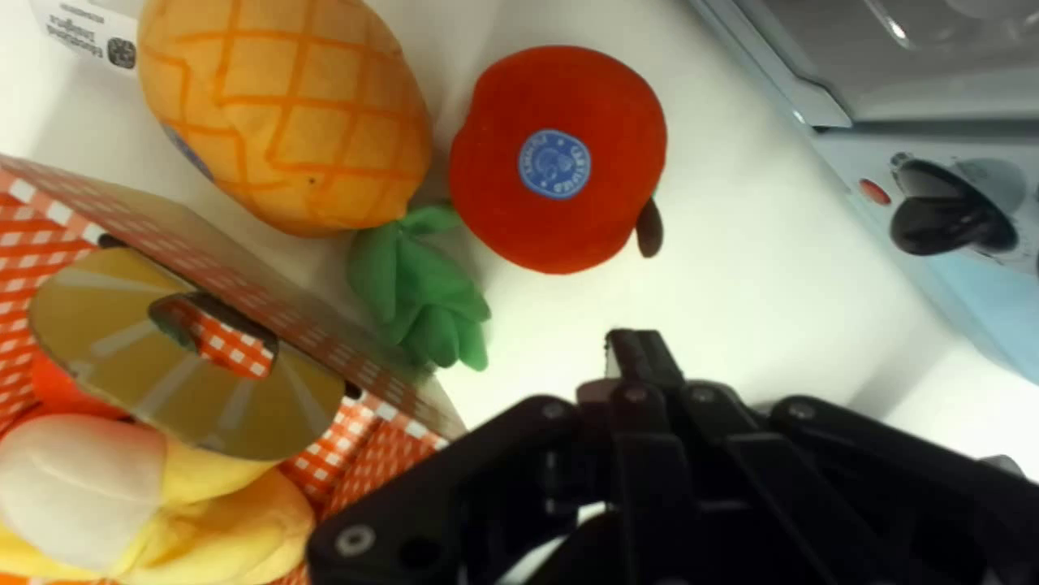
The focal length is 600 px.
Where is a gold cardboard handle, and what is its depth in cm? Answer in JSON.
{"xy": [179, 393], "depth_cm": 15.0}
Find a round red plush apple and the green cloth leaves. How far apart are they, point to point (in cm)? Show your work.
Round red plush apple: pixel (560, 163), depth ≈ 18.8 cm
Green cloth leaves: pixel (430, 293), depth ≈ 23.4 cm
Gap across the image ≈ 6.3 cm
Depth gap = 23.4 - 18.8 = 4.6 cm
Distance = sqrt(gap across the image^2 + depth gap^2) = sqrt(6.3^2 + 4.6^2) = 7.8 cm
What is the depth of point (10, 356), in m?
0.231
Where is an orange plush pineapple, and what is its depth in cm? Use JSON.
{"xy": [284, 122], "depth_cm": 17.8}
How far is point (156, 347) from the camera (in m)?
0.154
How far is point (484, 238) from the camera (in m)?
0.211
